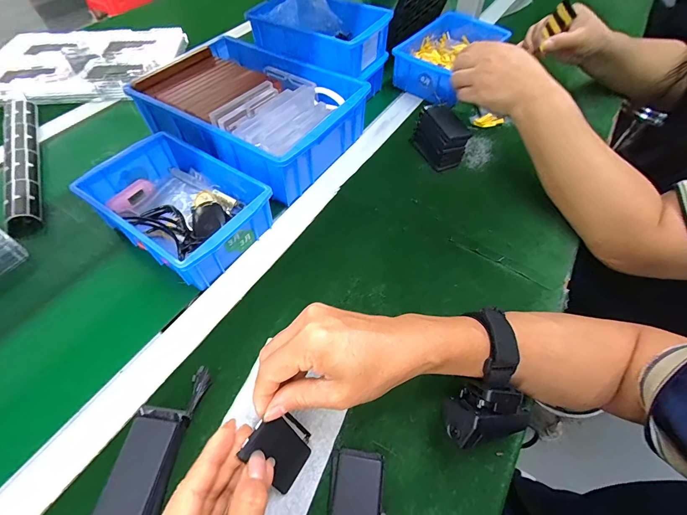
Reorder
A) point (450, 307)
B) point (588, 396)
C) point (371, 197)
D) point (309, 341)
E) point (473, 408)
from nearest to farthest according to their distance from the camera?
point (309, 341), point (473, 408), point (588, 396), point (450, 307), point (371, 197)

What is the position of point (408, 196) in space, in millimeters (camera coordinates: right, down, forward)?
(90, -84, 463)

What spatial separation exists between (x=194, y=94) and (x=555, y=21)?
20.93 inches

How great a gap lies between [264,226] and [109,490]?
0.915 ft

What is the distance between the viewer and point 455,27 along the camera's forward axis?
2.148 ft

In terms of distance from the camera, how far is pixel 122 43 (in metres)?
0.671

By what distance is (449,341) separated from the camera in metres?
0.240

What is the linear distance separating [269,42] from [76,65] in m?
0.410

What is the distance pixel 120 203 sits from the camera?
1.393 feet

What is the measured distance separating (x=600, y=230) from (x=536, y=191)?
8.8cm

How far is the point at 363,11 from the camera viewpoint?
0.555 m

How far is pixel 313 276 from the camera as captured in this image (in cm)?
38.9

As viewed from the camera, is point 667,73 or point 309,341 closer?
point 309,341

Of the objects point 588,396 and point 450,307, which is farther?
point 450,307

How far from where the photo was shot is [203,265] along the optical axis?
34.7 centimetres

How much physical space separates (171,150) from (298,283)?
0.867 feet

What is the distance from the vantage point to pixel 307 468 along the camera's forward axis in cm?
27.8

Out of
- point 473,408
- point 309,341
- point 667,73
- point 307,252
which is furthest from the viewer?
point 667,73

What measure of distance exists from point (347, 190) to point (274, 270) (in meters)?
0.157

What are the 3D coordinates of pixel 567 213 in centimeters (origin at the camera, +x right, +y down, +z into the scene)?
(28.7, -5.6, 42.6)

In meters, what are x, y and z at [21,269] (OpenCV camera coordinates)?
(-0.435, 0.016, 0.450)

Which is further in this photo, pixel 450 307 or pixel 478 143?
pixel 478 143

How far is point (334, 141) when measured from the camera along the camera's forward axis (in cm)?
47.5
